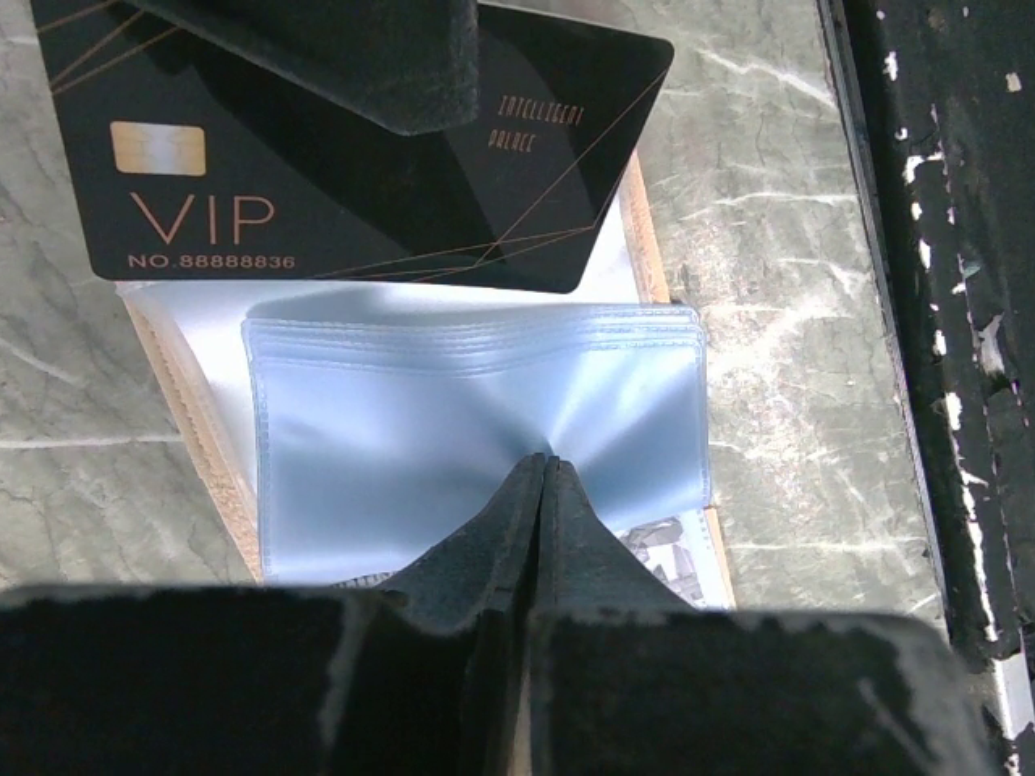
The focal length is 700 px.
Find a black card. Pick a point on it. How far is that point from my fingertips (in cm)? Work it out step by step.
Where the fingertips would meet: pixel (548, 474), depth ~ 14.9 cm
Black card: pixel (243, 181), depth ~ 10.3 cm
Forward = object depth - fingertip depth = 10.3 - 14.9 = -4.6 cm
Right of the fingertips ~ -4.4 cm
Down from the fingertips ~ -4.9 cm
Distance = sqrt(forward**2 + right**2 + down**2) = sqrt((-4.6)**2 + (-4.4)**2 + (-4.9)**2) = 8.0 cm
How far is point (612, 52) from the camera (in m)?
0.107
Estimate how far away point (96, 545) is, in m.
0.148
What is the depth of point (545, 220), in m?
0.128
